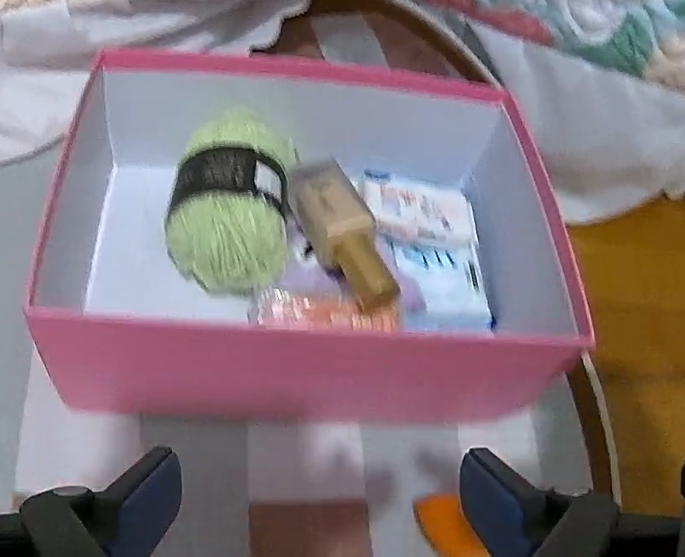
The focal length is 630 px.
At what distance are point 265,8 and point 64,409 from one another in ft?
1.056

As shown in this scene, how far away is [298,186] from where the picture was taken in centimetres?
39.3

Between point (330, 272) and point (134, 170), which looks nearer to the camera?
point (330, 272)

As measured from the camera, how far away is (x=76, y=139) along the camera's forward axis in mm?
333

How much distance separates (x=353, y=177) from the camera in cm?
48.3

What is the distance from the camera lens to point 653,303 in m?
0.499

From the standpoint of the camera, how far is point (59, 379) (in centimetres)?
30.5

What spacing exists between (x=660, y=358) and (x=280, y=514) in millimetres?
329

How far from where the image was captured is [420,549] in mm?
337

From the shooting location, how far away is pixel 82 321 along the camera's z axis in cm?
26.0

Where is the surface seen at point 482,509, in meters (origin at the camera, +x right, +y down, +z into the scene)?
(0.031, 0.050, 0.129)

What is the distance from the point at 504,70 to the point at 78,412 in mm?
365

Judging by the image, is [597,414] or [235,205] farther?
[597,414]

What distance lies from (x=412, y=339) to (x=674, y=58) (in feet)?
0.947

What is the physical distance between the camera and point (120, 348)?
280 mm

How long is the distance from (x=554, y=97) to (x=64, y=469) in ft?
1.344

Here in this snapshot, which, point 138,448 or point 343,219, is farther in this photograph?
point 343,219

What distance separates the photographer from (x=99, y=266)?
39.9 cm

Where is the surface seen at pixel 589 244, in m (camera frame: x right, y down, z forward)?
(0.214, -0.031, 0.520)

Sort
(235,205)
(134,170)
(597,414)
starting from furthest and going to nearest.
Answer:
(134,170), (597,414), (235,205)

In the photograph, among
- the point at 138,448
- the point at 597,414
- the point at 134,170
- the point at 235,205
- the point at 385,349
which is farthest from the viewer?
the point at 134,170

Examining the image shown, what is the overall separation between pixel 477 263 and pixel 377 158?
0.108m

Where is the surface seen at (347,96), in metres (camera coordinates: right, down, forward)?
(0.004, -0.124, 0.417)
